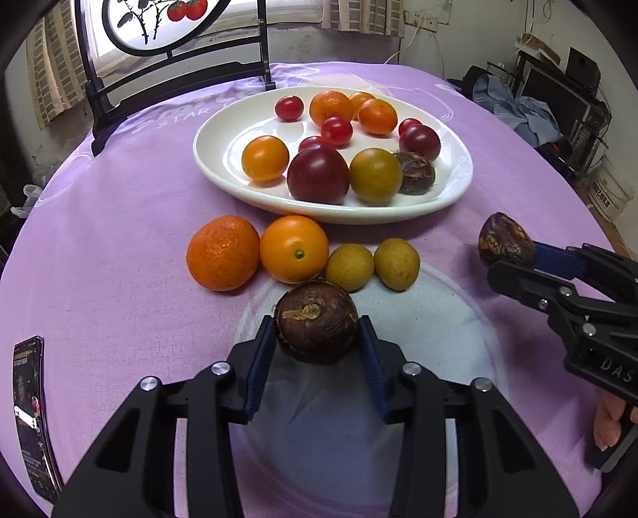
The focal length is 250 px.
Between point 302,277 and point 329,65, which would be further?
point 329,65

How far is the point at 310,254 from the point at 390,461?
0.367ft

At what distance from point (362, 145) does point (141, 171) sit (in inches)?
9.61

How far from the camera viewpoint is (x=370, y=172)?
5.66 inches

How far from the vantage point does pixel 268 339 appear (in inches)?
4.05

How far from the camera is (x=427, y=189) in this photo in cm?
17.9

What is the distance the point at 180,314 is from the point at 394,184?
15.6 centimetres

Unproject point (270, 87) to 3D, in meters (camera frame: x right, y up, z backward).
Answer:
(-0.074, 0.287, -0.322)

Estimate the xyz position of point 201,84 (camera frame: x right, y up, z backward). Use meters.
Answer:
(-0.206, 0.323, -0.323)

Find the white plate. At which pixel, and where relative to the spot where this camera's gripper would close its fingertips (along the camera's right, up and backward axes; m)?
[223, 132], offset (-0.093, 0.168, -0.082)

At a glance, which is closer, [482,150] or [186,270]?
[186,270]

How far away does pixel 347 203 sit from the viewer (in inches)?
6.61

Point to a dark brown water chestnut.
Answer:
[316, 321]

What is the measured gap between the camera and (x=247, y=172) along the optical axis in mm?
161

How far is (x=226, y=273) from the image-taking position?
0.119m

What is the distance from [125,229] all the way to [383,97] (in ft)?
1.075

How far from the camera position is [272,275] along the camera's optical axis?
0.414ft

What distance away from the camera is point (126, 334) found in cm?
11.7

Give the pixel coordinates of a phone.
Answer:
(30, 414)

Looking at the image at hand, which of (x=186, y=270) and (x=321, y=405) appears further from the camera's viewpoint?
(x=186, y=270)
